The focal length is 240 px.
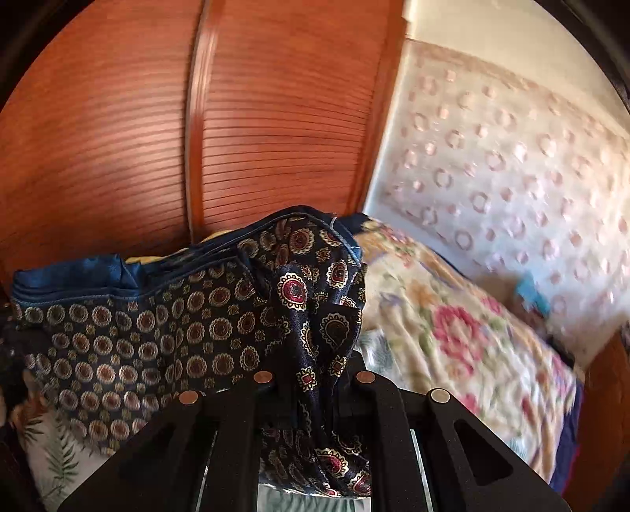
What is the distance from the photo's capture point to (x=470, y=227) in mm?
1171

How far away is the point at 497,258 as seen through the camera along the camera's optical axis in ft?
3.642

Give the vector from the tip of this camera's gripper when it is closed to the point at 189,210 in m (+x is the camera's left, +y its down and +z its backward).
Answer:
(0.395, -0.226, -0.570)

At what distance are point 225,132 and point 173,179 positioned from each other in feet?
0.673

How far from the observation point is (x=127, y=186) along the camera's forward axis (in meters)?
0.510

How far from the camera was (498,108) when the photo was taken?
2.569ft

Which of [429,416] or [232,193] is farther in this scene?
[232,193]

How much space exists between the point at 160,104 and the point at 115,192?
10.49 inches

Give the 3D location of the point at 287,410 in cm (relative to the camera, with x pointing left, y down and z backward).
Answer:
(0.8, 4.4, -7.0)

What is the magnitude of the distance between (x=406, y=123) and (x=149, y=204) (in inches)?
52.36

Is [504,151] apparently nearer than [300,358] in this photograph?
No

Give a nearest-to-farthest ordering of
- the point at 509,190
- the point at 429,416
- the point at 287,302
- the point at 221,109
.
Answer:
the point at 429,416 → the point at 287,302 → the point at 221,109 → the point at 509,190

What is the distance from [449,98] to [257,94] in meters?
1.032

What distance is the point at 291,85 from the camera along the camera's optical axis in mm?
650

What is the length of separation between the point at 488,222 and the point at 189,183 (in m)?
1.378

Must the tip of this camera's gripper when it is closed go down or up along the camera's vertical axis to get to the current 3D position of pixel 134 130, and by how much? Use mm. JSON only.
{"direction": "up", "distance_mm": 394}

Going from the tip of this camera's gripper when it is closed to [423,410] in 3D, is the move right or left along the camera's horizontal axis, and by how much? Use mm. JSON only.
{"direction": "right", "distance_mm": 35}

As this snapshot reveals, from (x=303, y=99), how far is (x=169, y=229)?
63.2 cm

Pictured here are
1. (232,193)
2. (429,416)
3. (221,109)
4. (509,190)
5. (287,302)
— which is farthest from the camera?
(509,190)

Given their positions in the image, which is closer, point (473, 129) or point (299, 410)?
point (299, 410)

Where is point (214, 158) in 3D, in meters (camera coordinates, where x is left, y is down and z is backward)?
(0.297, -0.334, -0.647)

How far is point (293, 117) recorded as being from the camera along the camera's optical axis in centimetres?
74.8

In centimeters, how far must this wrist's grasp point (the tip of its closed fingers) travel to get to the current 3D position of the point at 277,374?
4.6

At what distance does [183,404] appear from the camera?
6.5 cm

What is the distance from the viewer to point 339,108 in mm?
860

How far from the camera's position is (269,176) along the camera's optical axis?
2.761 feet

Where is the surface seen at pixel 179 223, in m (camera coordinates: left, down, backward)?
(0.437, -0.154, -0.715)
